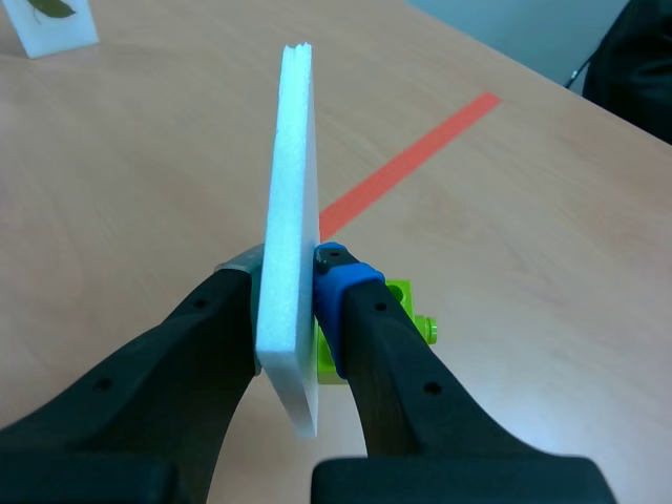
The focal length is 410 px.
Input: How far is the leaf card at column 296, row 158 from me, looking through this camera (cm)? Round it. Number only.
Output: 9
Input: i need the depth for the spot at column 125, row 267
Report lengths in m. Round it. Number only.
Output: 0.25
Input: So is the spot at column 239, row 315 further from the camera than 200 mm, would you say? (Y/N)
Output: N
